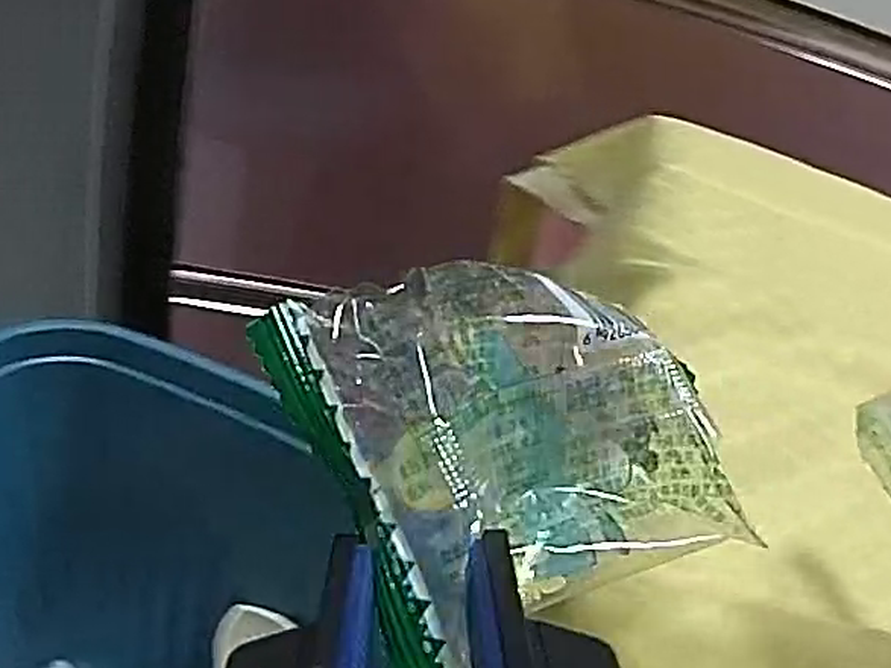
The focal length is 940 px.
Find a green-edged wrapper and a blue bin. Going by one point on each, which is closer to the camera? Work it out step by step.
Green-edged wrapper: at (527, 431), depth ≈ 13.8 cm
Blue bin: at (41, 469), depth ≈ 34.0 cm
Comparison: 13.8 < 34.0
Closer to the camera: green-edged wrapper
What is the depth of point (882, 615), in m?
0.22
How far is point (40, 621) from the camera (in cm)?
38.2
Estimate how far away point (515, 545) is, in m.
0.13
